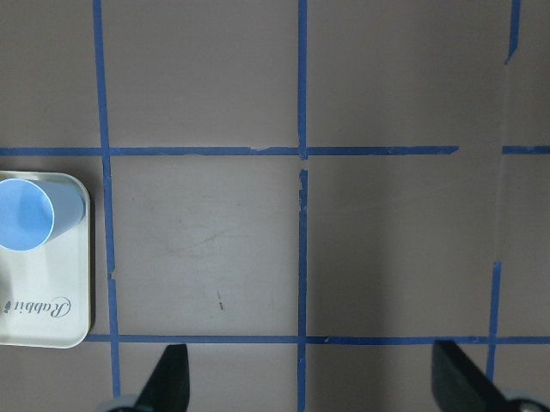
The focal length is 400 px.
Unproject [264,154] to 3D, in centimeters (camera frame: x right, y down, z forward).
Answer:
(-1.6, -6.4, 48.3)

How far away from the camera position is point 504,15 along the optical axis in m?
0.458

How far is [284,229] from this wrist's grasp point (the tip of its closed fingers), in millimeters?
335

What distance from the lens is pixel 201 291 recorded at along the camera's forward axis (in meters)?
0.506

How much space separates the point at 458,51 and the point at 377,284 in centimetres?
29.3

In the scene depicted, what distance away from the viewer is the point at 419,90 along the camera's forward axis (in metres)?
0.470

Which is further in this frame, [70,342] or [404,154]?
[70,342]

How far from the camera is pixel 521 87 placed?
467 mm

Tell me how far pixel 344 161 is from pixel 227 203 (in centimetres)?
15.2

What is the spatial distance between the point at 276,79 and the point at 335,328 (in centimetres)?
31.7

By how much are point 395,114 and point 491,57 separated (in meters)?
0.127

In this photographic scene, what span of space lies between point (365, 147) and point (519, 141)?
0.183 meters

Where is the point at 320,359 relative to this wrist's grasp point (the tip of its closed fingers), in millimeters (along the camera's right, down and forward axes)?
(44, 138, 353)

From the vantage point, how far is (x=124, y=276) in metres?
0.506

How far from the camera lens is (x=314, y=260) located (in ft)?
1.634

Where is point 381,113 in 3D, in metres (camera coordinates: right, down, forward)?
(0.123, -0.112, 0.474)

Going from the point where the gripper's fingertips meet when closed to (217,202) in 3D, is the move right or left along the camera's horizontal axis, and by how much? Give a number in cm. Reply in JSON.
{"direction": "left", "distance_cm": 8.6}

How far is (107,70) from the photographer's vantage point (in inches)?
18.72

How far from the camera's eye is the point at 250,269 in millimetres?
501

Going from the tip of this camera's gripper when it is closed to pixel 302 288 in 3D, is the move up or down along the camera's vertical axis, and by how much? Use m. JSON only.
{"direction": "down", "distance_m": 0.045}

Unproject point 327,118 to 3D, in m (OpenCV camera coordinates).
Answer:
(0.060, -0.106, 0.476)

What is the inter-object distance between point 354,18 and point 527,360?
47.8cm

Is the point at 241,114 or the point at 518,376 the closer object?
the point at 241,114

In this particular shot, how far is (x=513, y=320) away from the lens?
19.75 inches
